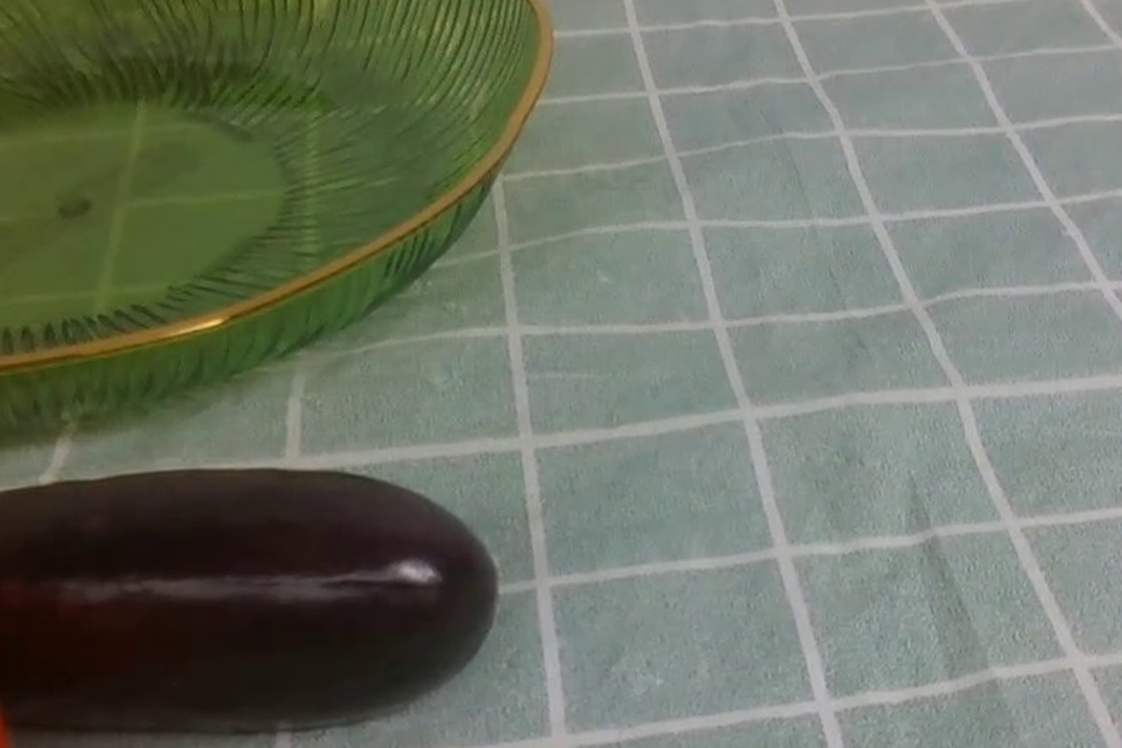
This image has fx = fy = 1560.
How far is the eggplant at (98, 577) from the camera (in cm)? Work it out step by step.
True size ≈ 4.4 cm
Edges: (98, 478), (98, 731)
Size in the image = 731 - 478 = 253 px
Depth = focal length * true size / size in the image = 1560 * 4.4 / 253 = 27.1 cm
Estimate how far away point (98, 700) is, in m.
0.263
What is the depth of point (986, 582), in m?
0.309
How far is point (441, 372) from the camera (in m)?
0.359
